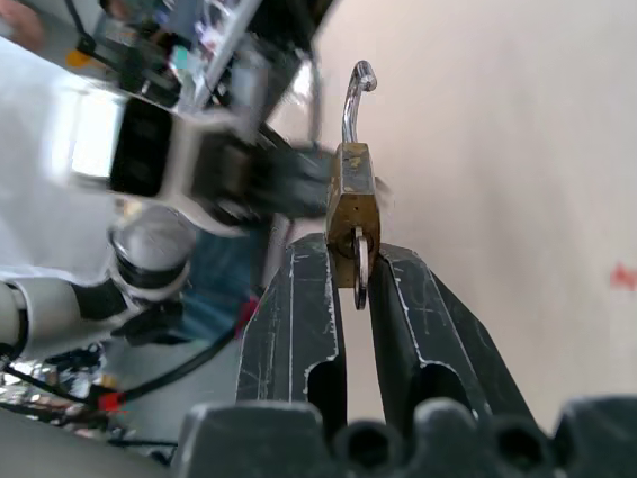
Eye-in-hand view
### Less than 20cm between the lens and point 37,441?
no

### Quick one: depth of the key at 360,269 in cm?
~8.8cm

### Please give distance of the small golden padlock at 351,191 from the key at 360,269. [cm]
~1.5cm

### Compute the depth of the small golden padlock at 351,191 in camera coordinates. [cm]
~8.7cm

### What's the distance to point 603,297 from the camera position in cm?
~18.9cm

